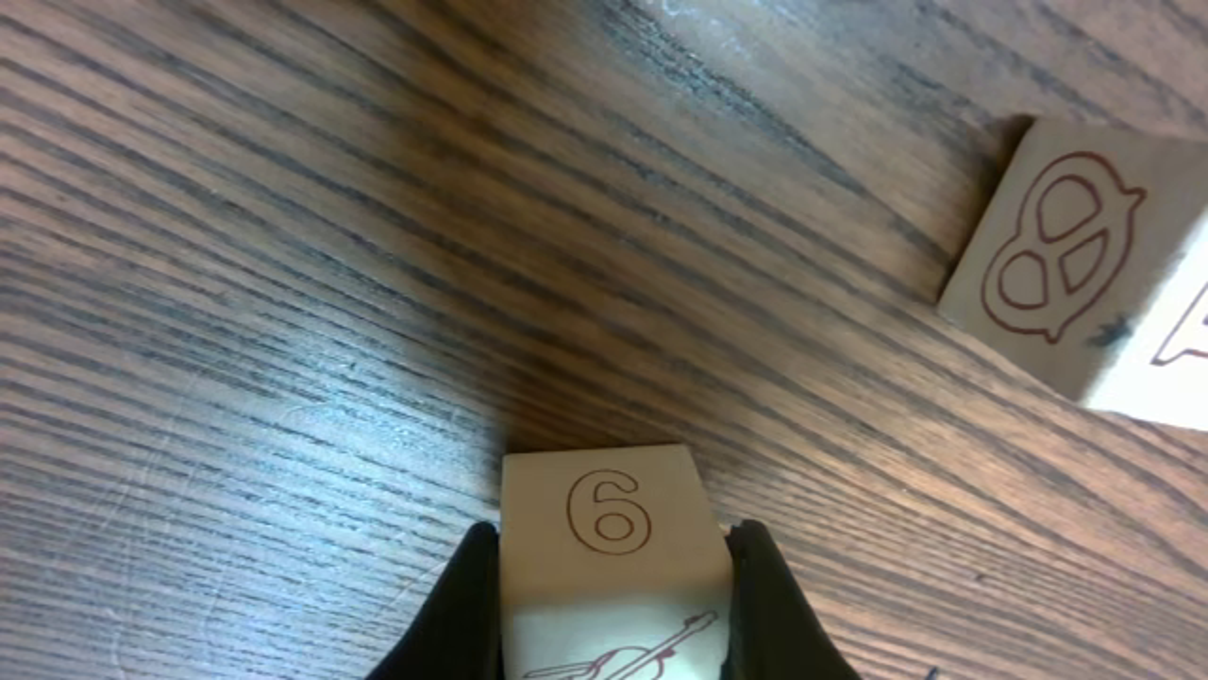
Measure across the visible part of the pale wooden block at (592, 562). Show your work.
Physical span: about 2.9 cm
Endpoints: (501, 562), (731, 562)
Span in the image = 731 - 501 = 230 px
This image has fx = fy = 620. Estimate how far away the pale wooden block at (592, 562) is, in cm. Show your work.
Distance = focal length * physical span / span in the image = 620 * 2.9 / 230 = 7.8 cm
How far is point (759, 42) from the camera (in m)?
0.08
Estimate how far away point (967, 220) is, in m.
0.09
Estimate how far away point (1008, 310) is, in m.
0.08
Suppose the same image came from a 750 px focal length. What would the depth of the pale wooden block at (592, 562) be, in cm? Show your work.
Distance = focal length * physical span / span in the image = 750 * 2.9 / 230 = 9.5 cm
